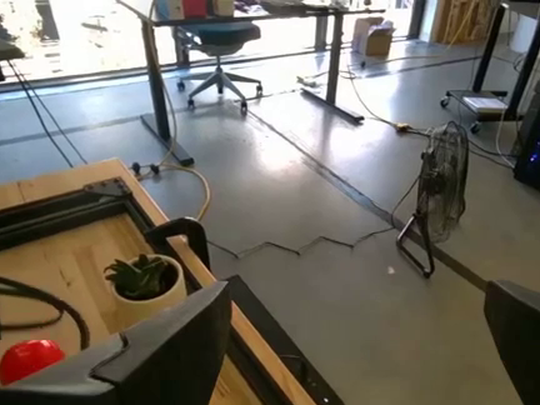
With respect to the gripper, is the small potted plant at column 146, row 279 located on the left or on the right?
The small potted plant at column 146, row 279 is positioned to the gripper's left.
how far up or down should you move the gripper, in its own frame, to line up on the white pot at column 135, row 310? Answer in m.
The up/down offset of the white pot at column 135, row 310 from the tool axis, in the end effector's frame, is 0.178 m down.
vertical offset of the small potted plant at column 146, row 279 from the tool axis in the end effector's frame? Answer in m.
In the end effector's frame, the vertical correction needed to align with the small potted plant at column 146, row 279 is 0.154 m down.
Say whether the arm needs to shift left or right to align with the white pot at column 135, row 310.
Relative to my fingers, the white pot at column 135, row 310 is on my left.
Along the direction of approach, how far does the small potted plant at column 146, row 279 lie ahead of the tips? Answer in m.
Moving straight along its axis, the tool tip reaches the level of the small potted plant at column 146, row 279 after 0.294 m.
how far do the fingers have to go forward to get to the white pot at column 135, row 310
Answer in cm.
Ignoring sideways offset, the white pot at column 135, row 310 is ahead of the fingertips along the approach axis by 27.0 cm.
